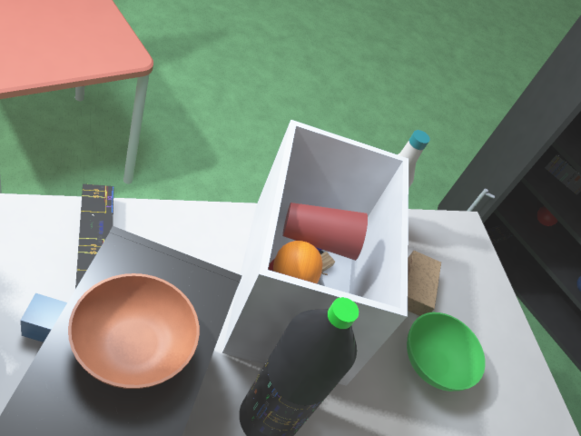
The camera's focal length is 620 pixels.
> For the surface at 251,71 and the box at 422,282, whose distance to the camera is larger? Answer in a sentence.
Comparing the surface at 251,71 with the box at 422,282, the object at greater depth is the surface at 251,71.
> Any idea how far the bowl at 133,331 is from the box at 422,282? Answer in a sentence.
From the bowl at 133,331 to the box at 422,282 it is 56.9 cm.
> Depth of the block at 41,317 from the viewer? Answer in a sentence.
Seen from the camera, the block at 41,317 lies at a depth of 83.5 cm.
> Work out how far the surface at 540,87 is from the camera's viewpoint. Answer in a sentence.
The camera sees the surface at 540,87 at a depth of 171.1 cm.
